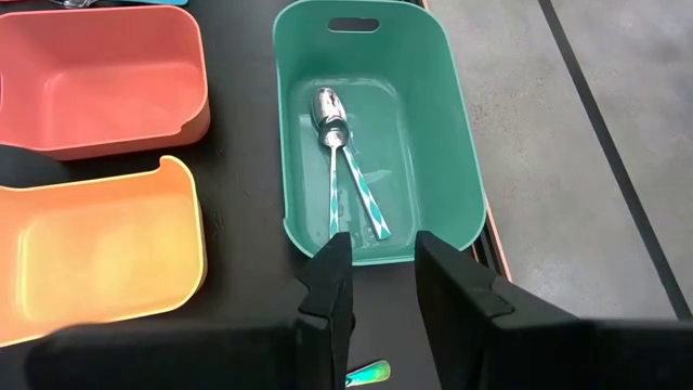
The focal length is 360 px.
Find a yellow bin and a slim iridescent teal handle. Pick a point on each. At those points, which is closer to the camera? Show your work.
Yellow bin: at (102, 242), depth ≈ 37.4 cm
Slim iridescent teal handle: at (379, 222), depth ≈ 42.2 cm
Depths: 37.4 < 42.2
Closer: yellow bin
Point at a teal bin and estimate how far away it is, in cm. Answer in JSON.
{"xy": [376, 55], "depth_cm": 45.3}
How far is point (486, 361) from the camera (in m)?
0.062
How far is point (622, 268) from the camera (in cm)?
139.6
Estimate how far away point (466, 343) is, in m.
0.069
